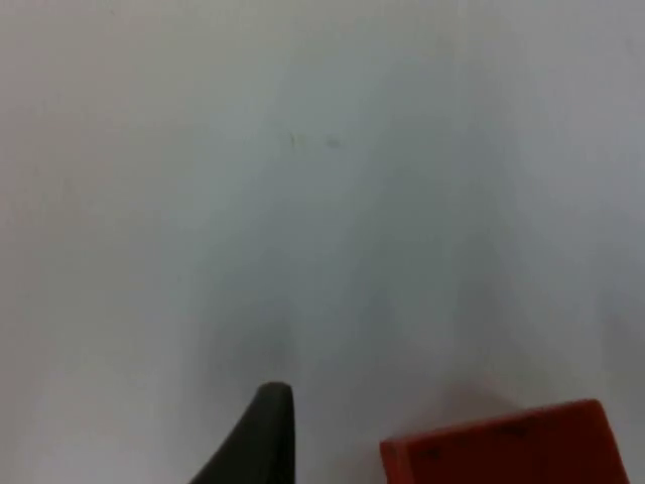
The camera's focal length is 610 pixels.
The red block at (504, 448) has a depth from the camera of 0.141 m.
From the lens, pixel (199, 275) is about 0.202 m away.
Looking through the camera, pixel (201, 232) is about 0.207 m away.
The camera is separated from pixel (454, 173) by 0.220 m.
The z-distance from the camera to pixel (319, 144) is 0.221 m.
